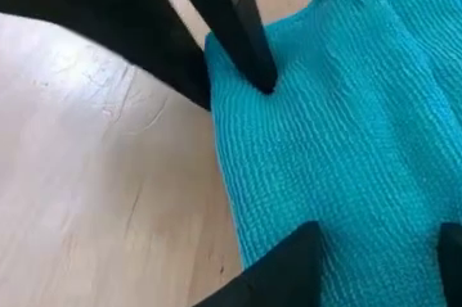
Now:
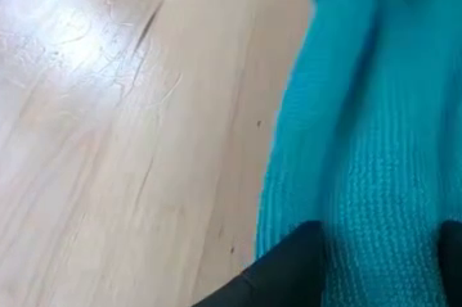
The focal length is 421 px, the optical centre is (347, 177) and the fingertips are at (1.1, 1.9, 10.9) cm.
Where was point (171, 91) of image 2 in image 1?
[158, 116]
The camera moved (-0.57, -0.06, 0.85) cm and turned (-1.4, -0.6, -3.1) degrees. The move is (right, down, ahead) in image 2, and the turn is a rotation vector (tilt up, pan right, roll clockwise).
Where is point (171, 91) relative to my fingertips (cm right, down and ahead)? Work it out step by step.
Same point in image 1: (158, 116)
Lens distortion: small
With the camera's turn undone = (158, 116) rotated by (1.4, 0.6, 3.1) degrees = (166, 96)
Disparity in x = 166 - 171 = -5 px, too small to triangulate
Estimated depth ~ 14.7 cm
Right of the camera = (x - centre x) * depth / focal length = (171 - 347) * 14.7 / 421 = -6.1 cm
Down from the camera = (y - centre y) * depth / focal length = (91 - 177) * 14.7 / 421 = -3.0 cm
Offset = (right, down, depth) - fingertips = (-6.1, -3.0, 14.7) - (1.1, 1.9, 10.9) = (-7.2, -4.9, 3.8) cm
Between the fingers? no
